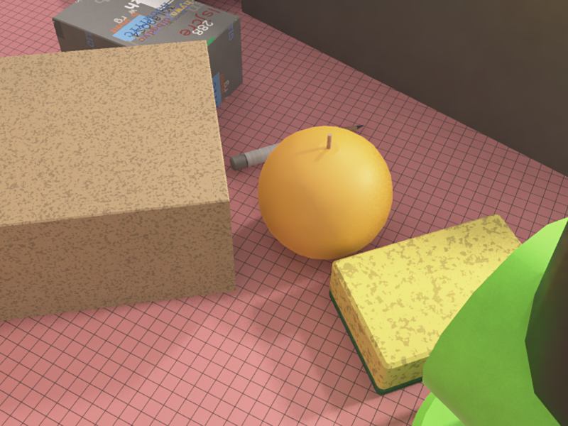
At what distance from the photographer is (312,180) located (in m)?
0.368

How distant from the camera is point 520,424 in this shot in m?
0.217

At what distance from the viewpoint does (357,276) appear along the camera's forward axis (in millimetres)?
372

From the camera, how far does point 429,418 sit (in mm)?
316

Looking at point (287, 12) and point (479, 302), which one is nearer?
point (479, 302)

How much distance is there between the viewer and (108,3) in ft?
1.625

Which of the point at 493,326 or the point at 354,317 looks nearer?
the point at 493,326

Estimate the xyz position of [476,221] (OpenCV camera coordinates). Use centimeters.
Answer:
(11.6, 0.5, 39.9)

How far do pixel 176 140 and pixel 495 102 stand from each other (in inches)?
9.40

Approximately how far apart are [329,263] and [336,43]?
0.213 m

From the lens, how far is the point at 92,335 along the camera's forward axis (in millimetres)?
383

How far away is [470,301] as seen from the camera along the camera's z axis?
226mm

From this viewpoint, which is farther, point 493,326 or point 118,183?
point 118,183

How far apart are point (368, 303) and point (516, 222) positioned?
0.468 ft

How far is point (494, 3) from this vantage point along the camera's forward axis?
429mm

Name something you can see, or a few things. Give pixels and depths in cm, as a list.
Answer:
- sponge (413, 295): 36.4 cm

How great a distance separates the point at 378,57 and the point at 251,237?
7.54 inches

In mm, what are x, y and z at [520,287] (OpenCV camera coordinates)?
(79, 25, 221)
